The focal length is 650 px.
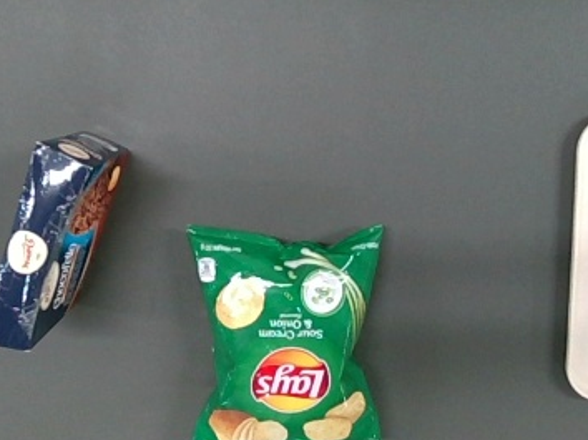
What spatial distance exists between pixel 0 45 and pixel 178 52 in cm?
14.6

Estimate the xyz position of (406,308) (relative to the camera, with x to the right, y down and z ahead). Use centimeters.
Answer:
(9.9, 7.9, 58.0)

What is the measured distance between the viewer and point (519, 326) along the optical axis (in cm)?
58.7

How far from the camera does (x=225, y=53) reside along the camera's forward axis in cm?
53.3

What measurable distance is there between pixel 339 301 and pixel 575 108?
25.7 cm

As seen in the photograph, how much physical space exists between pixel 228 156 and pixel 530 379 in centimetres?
34.1

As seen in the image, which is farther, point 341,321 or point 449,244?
point 449,244

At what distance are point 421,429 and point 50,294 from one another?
35.8 centimetres

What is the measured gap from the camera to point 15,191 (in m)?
0.537

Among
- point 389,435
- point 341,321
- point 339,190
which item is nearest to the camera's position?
point 341,321

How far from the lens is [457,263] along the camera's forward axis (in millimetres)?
573

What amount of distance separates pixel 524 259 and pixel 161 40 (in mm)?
363

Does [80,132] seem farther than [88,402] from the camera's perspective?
No

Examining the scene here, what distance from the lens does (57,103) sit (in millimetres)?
530

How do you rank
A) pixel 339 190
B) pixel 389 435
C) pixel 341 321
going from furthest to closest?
pixel 389 435 → pixel 339 190 → pixel 341 321

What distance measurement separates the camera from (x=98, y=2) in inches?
20.47

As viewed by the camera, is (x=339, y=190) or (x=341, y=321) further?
(x=339, y=190)

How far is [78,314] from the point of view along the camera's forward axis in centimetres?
56.6

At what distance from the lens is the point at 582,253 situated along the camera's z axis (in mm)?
572

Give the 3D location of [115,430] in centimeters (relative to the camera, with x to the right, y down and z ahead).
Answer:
(-16.7, 19.7, 58.4)

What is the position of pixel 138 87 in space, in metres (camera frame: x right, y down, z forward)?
(-0.130, -0.110, 0.533)

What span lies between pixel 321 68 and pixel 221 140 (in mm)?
101

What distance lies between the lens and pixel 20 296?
44.7cm
